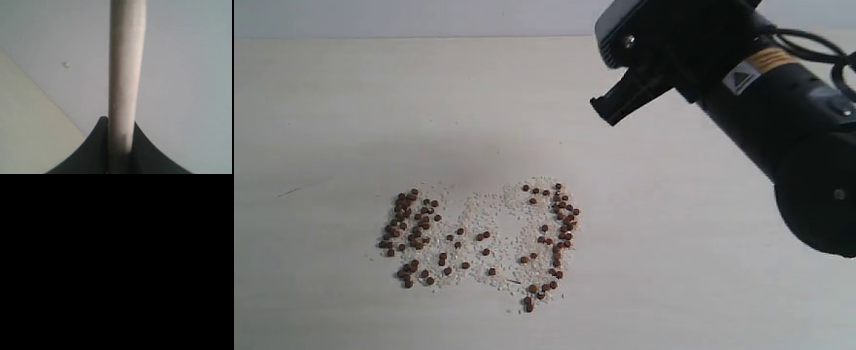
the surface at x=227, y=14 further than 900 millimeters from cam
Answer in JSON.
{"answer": false}
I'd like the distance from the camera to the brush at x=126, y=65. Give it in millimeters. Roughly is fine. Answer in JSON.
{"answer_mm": 65}
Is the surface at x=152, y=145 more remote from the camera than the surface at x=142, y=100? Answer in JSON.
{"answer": false}
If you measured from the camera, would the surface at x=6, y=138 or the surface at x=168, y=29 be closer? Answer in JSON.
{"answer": "surface at x=6, y=138"}
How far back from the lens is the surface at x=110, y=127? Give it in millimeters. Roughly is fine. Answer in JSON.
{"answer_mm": 79}
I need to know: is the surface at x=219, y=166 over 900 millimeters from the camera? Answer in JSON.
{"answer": false}
